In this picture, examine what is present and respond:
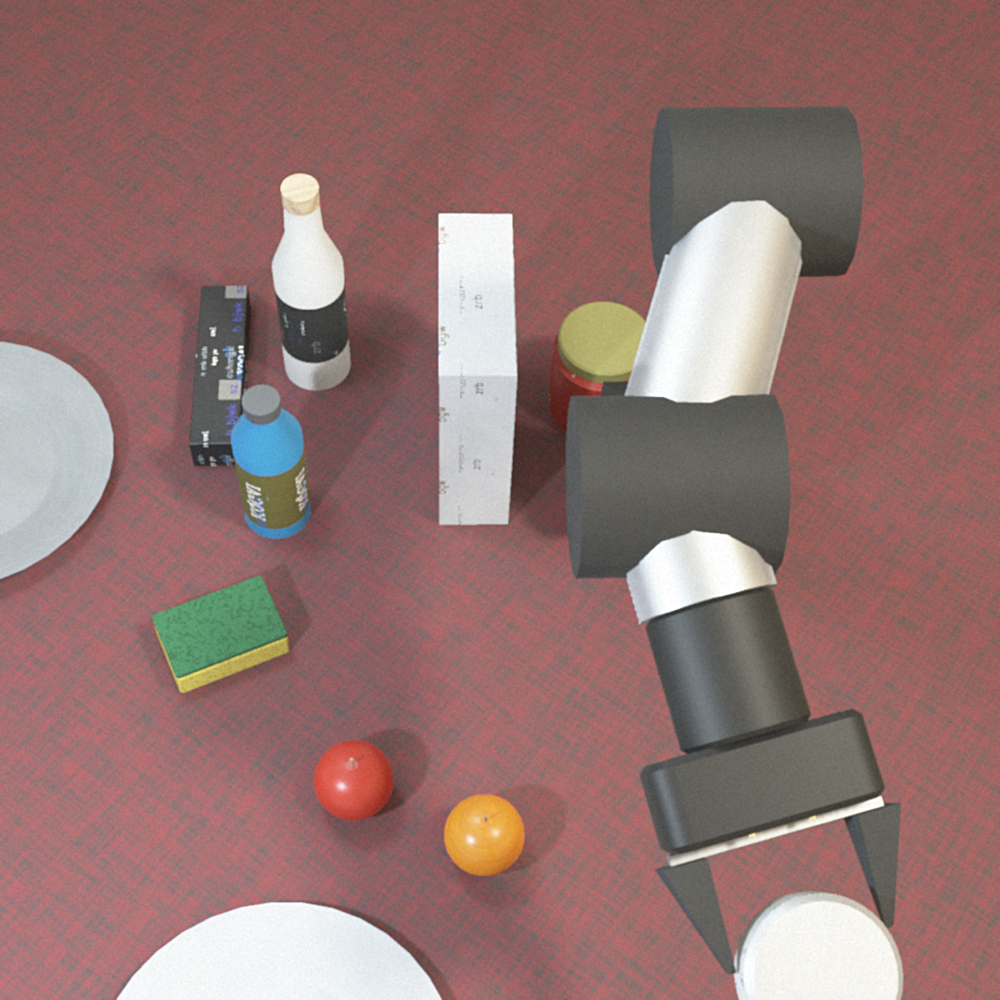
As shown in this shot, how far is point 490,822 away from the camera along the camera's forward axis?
122.5 cm

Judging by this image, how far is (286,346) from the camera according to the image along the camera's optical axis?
4.828 ft

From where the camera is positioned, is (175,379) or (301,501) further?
(175,379)

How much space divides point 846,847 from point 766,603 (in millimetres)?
458

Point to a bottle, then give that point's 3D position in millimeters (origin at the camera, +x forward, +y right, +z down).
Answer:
(270, 465), at (1327, -184, -28)

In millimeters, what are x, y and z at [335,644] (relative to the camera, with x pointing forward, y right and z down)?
(1365, -136, 119)

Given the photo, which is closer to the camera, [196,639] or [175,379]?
[196,639]

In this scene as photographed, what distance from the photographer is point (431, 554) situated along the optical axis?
141.5cm

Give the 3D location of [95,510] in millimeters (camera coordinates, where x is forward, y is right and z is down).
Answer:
(1430, -350, 9)

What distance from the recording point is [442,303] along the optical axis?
129.2 cm

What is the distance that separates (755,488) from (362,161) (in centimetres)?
89.5

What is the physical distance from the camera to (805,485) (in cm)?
146.6

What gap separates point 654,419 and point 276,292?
1.996ft

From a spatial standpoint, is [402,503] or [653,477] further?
[402,503]

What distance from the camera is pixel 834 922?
87.4 cm

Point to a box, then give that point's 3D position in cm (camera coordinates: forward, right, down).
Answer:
[476, 367], at (125.9, -1.8, -10.1)

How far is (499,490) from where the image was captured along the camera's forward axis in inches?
54.67

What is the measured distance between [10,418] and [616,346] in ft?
1.781

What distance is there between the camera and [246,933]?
1218 mm
